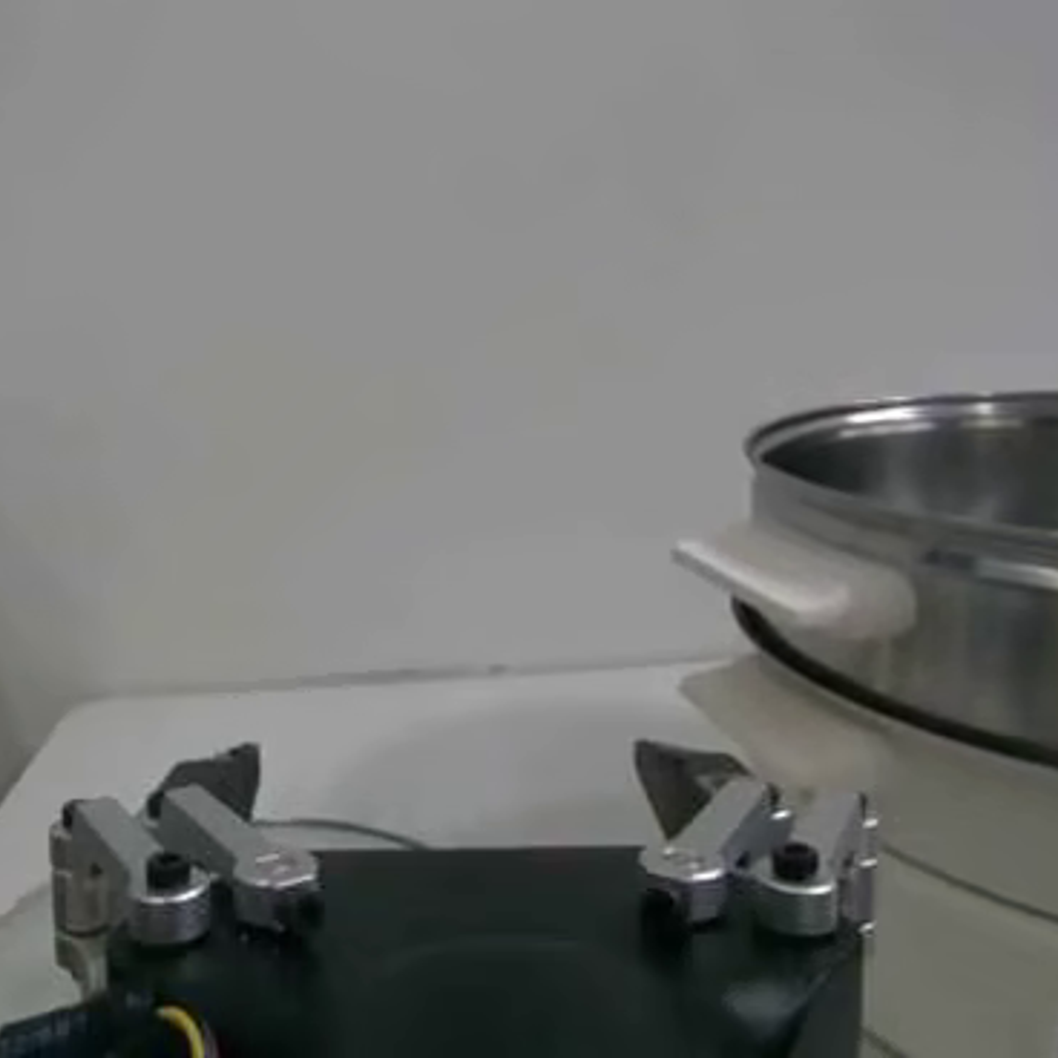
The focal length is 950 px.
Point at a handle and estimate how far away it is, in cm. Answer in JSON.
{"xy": [817, 590], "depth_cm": 30.9}
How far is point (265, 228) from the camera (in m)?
0.630
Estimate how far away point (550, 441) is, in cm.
67.6
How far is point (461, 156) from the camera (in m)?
0.618
